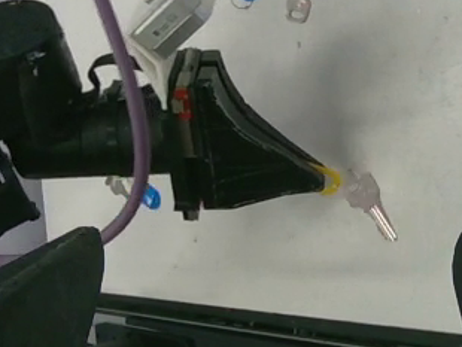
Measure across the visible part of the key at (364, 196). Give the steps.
True size: about 5.4 cm
Edges: (352, 173), (385, 238)
Size in pixels = sqrt((385 - 352)^2 + (238 - 173)^2) = 73 px
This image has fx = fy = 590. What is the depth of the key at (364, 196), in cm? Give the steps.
Distance from the camera = focal length * true size / size in pixels = 590 * 5.4 / 73 = 43.6 cm
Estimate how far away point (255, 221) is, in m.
0.523
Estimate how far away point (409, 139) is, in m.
0.403
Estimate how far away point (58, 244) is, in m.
0.124
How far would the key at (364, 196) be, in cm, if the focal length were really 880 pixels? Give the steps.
Distance from the camera = focal length * true size / size in pixels = 880 * 5.4 / 73 = 65.1 cm
